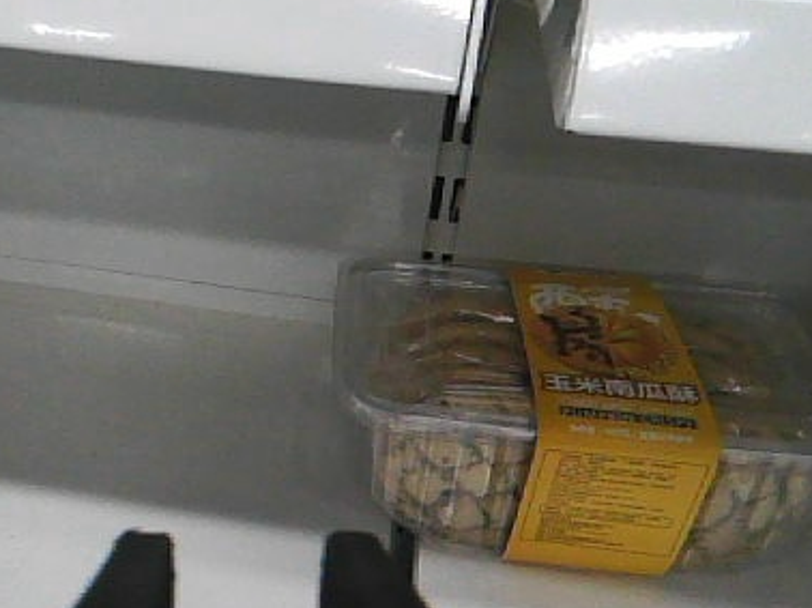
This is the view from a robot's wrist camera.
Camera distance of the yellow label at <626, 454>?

Looks like 44 centimetres.

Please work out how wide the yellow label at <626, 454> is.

7 centimetres or so.

